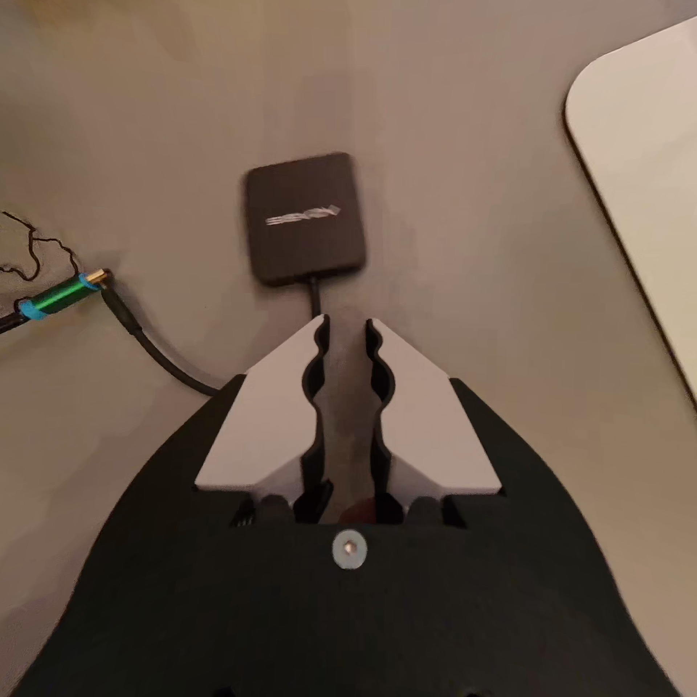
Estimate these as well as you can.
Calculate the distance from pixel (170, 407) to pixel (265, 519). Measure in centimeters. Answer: around 13.4 cm
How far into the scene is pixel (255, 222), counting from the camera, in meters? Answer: around 0.158 m
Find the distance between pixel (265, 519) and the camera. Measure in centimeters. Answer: around 5.6 cm
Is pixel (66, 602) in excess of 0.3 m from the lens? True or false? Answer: false
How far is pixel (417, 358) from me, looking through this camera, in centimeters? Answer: around 10.3 cm
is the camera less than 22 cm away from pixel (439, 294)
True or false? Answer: true
